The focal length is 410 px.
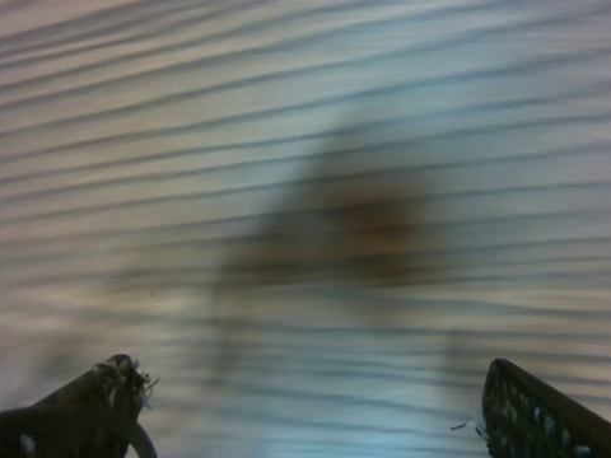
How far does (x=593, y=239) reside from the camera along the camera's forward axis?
0.381 ft

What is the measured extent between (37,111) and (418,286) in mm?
137

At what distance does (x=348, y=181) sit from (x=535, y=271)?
62 mm

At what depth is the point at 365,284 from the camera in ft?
0.420

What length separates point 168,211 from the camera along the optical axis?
136mm

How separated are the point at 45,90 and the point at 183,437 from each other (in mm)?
126

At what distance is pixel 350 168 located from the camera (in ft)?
0.410

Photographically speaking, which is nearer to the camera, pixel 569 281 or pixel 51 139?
pixel 569 281

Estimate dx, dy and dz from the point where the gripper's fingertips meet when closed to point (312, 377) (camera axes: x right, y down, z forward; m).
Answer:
(-0.001, 0.014, 0.039)

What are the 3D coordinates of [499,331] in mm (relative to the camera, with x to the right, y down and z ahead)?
(59, 31, 123)

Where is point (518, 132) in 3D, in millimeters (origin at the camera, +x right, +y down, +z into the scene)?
(62, -28, 116)

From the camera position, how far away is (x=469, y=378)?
12.6 cm

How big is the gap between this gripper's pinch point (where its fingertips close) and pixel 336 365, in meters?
0.039

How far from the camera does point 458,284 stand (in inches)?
4.86

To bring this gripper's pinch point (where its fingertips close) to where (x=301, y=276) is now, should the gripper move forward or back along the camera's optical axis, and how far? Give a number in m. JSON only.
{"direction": "forward", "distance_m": 0.036}

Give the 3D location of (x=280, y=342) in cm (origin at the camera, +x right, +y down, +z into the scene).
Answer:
(-0.8, 3.7, 13.5)

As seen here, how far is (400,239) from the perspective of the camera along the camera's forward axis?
12.5 cm

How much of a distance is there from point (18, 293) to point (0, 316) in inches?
0.46

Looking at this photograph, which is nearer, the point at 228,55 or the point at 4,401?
the point at 228,55

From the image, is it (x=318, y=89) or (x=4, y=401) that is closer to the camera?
(x=318, y=89)

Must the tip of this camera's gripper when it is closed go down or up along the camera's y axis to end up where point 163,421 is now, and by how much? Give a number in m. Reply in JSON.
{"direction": "down", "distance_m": 0.033}

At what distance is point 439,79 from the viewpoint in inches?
4.65

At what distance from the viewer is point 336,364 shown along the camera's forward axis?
0.435ft

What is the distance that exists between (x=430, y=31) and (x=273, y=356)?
11.1 cm

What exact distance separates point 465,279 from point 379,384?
4.3cm
